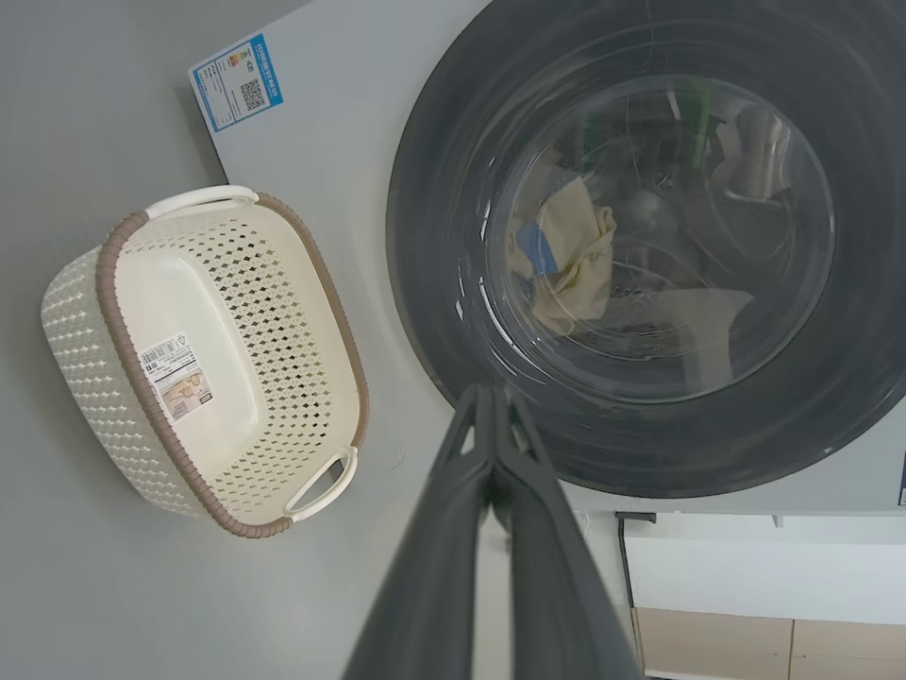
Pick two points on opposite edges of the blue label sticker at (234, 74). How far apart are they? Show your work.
True size ≈ 7.0 cm
Edge pixels: (224, 52), (252, 115)
Apparent size = √((252 − 224)² + (115 − 52)²) = 69 px
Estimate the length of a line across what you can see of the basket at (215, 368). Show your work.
True size ≈ 24.9 cm
Edge pixels: (92, 426), (341, 309)
Apparent size = √((341 − 92)² + (426 − 309)²) = 275 px
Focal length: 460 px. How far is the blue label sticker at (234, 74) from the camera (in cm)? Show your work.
Distance from the camera = focal length × true size ÷ apparent size = 460 × 7.0 ÷ 69 = 46.7 cm
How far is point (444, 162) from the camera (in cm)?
42.3
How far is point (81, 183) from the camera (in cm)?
41.6
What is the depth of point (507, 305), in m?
0.51
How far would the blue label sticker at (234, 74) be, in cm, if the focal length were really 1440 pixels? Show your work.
Distance from the camera = focal length × true size ÷ apparent size = 1440 × 7.0 ÷ 69 = 146.1 cm
